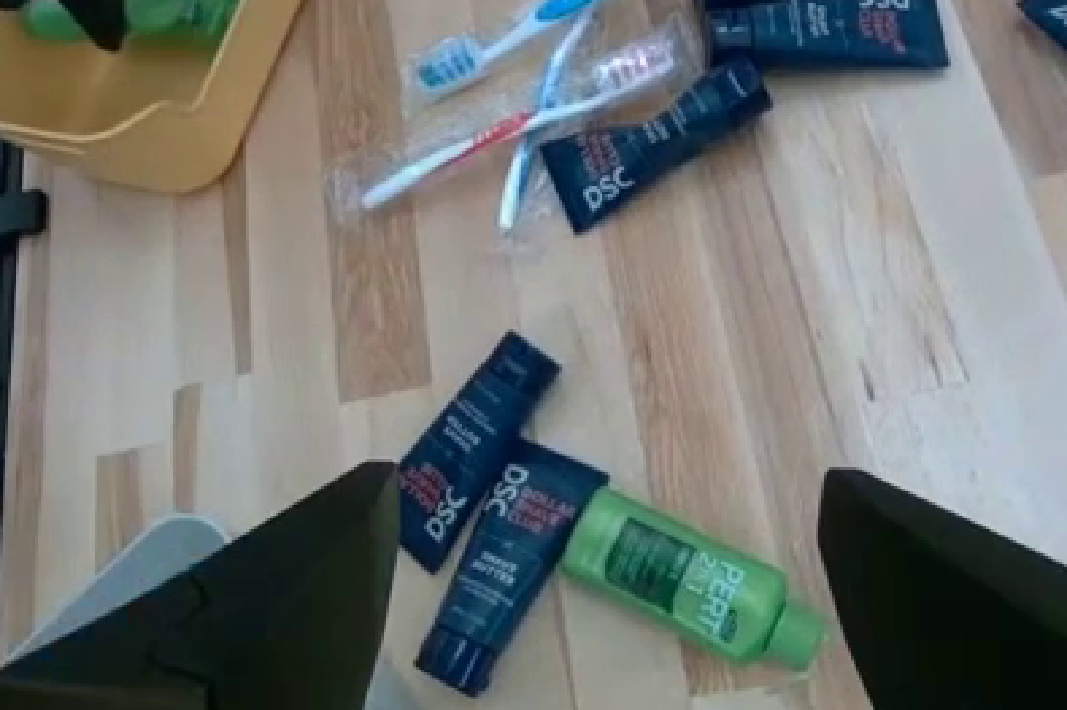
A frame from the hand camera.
- Which of the green bottle at (692, 581) or the cap at (457, 660) would come nearer the other if slid rightward in the camera's view?
A) the green bottle
B) the cap
- B
- In the camera image, is it false that the green bottle at (692, 581) isn't on the navy shave-butter tube at (452, 465)'s left?
A) yes
B) no
- B
